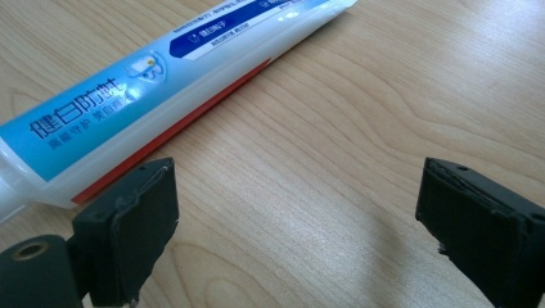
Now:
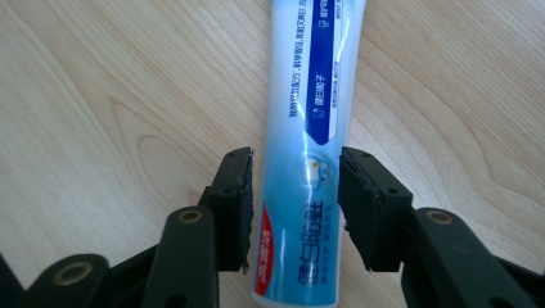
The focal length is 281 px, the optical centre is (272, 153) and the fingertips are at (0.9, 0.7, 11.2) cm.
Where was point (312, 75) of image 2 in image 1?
[219, 20]
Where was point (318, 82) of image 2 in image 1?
[217, 24]
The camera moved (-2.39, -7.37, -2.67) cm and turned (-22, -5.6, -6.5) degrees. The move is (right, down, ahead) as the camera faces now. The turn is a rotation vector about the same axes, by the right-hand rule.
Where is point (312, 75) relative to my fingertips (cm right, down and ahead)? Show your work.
In image 1: (219, 20)
Lens distortion: small
Without the rotation = (219, 20) rotated by (22, 5.6, 6.5) degrees = (262, -154)
Shift in y = -154 - 75 = -229 px
Pixels from centre = -154 - 153 = -307 px
Depth = (focal length * move down - pixels from centre * move ahead) / shift = (281 * (-7.37) - (-307) * (-2.67)) / (-229) = (-2070.97 - 819.69) / (-229) = -2890.66 / (-229) = 12.6 cm
Right of the camera = (x - centre x) * depth / focal length = (312 - 272) * 12.6 / 281 = 1.8 cm
Down from the camera = (y - centre y) * depth / focal length = (75 - 153) * 12.6 / 281 = -3.5 cm
Offset = (right, down, depth) - fingertips = (1.8, -3.5, 12.6) - (0.9, 0.7, 11.2) = (0.9, -4.2, 1.4) cm
Is that point where the fingertips would close? no
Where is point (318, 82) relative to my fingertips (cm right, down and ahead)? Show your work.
In image 1: (217, 24)
Lens distortion: small
Without the rotation = (217, 24) rotated by (22, 5.6, 6.5) degrees = (259, -147)
Shift in y = -147 - 82 = -229 px
Pixels from centre = -147 - 153 = -300 px
Depth = (focal length * move down - pixels from centre * move ahead) / shift = (281 * (-7.37) - (-300) * (-2.67)) / (-229) = (-2070.97 - 801) / (-229) = -2871.97 / (-229) = 12.5 cm
Right of the camera = (x - centre x) * depth / focal length = (318 - 272) * 12.5 / 281 = 2.0 cm
Down from the camera = (y - centre y) * depth / focal length = (82 - 153) * 12.5 / 281 = -3.2 cm
Offset = (right, down, depth) - fingertips = (2.0, -3.2, 12.5) - (0.9, 0.7, 11.2) = (1.1, -3.9, 1.3) cm
Is that point where the fingertips would close? no
